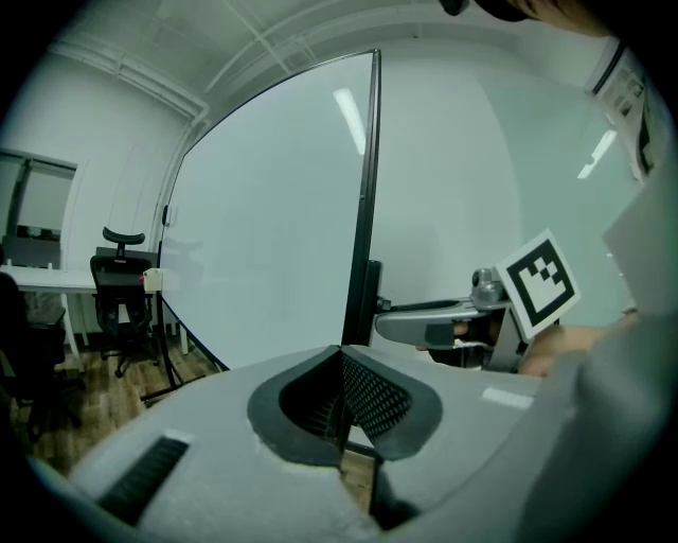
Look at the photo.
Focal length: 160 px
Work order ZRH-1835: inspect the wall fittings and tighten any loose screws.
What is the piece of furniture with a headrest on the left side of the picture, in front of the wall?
A black office chair
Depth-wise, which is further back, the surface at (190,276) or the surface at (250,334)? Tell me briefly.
That would be the surface at (190,276).
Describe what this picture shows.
A fisheye view from a gripper shows an office-like room with a large whiteboard, black chairs, a white table, and a second device carrying a black-and-white square marker.
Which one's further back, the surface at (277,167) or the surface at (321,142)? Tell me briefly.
Farther: the surface at (277,167)
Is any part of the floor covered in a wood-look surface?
Yes, it is
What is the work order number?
ZRH-1835
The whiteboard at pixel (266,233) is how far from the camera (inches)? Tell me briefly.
Roughly 11.4 inches.
